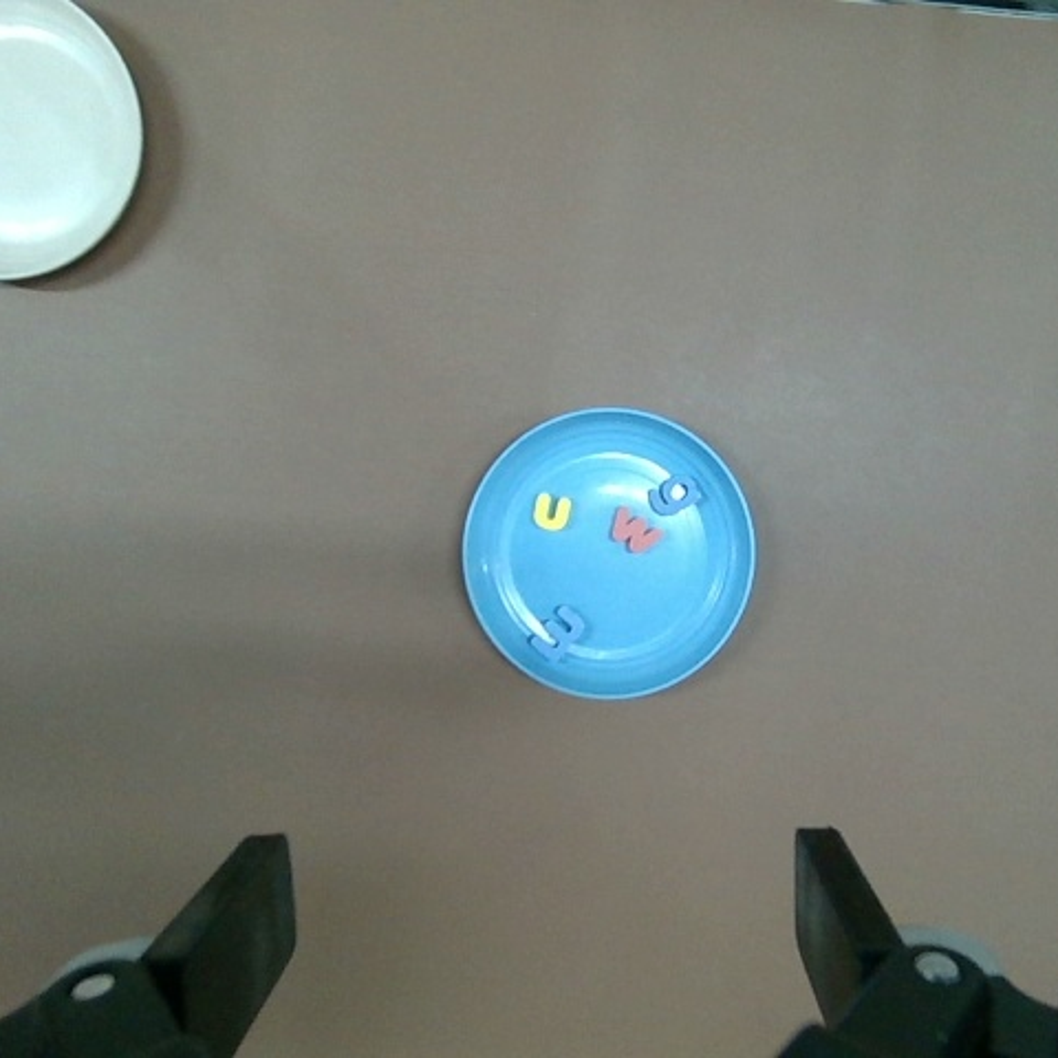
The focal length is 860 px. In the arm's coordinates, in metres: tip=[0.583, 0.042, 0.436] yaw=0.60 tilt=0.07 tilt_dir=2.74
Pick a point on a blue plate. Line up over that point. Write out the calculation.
Blue plate: at (609, 527)
Going straight down, the gripper lands at: (605, 583)
Error right in the picture ≈ 0.003 m
Error up in the picture ≈ 0.038 m
Picture right, in the arm's axes = (cos(yaw), sin(yaw)) = (cos(0.60), sin(0.60)) = (0.825, 0.565)
Picture up, in the arm's axes = (-sin(yaw), cos(yaw)) = (-0.565, 0.825)
Move = error right × picture right + error up × picture up = 0.003 × (0.825, 0.565) + 0.038 × (-0.565, 0.825) = (-0.019, 0.033) m
Target = tip + move = (0.583, 0.042) + (-0.019, 0.033) = (0.564, 0.075) m
Distance to move = √((-0.019)² + 0.033²) = 0.038 m
Lined up to begin with (within 0.02 m)? 0.038 ≥ 0.02, so no
